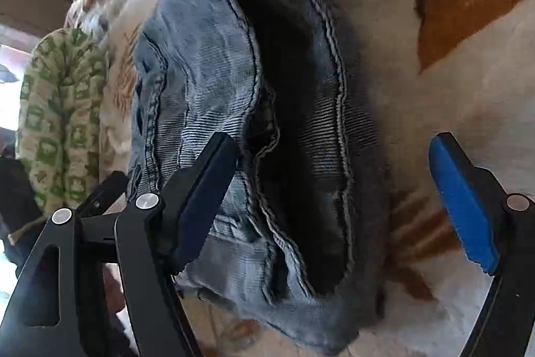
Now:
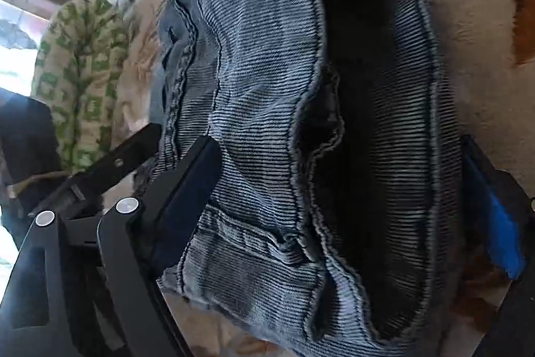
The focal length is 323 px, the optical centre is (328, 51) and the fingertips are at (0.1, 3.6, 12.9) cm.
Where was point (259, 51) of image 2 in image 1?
[214, 78]
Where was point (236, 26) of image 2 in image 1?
[195, 60]
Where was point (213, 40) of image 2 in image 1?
[180, 70]
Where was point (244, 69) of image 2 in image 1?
[205, 93]
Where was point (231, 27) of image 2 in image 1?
[192, 60]
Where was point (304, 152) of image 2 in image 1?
[251, 154]
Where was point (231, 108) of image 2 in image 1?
[198, 124]
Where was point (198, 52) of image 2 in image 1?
[169, 80]
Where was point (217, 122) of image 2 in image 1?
[188, 136]
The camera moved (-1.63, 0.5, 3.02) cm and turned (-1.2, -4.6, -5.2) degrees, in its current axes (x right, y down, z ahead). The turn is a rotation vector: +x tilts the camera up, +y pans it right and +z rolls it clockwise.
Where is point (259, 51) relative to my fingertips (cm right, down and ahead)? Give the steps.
Match in image 1: (214, 78)
Lens distortion: too large to triangulate
Depth ≈ 11.2 cm
Right of the camera = (x - centre x) * depth / focal length = (259 - 328) * 11.2 / 323 = -2.4 cm
Down from the camera = (y - centre y) * depth / focal length = (51 - 51) * 11.2 / 323 = 0.0 cm
Offset = (right, down, depth) - fingertips = (-2.4, 0.0, 11.2) - (0.1, 3.6, 12.9) = (-2.5, -3.6, -1.7) cm
Between the fingers? no
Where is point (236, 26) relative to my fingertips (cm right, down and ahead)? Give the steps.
Match in image 1: (195, 60)
Lens distortion: small
With the camera's turn undone = (195, 60) rotated by (1.2, 4.6, 5.2) degrees = (224, 42)
Disparity in y = 42 - 26 = 16 px
Pixels from centre = 42 - 51 = -9 px
Depth = (focal length * move down - pixels from centre * move ahead) / disparity = (323 * 0.5 - (-9) * 3.02) / 16 = (161.5 - (-27.18)) / 16 = 188.68 / 16 = 11.8 cm
Right of the camera = (x - centre x) * depth / focal length = (236 - 328) * 11.8 / 323 = -3.4 cm
Down from the camera = (y - centre y) * depth / focal length = (26 - 51) * 11.8 / 323 = -0.9 cm
Offset = (right, down, depth) - fingertips = (-3.4, -0.9, 11.8) - (0.1, 3.6, 12.9) = (-3.5, -4.5, -1.1) cm
Between the fingers? no
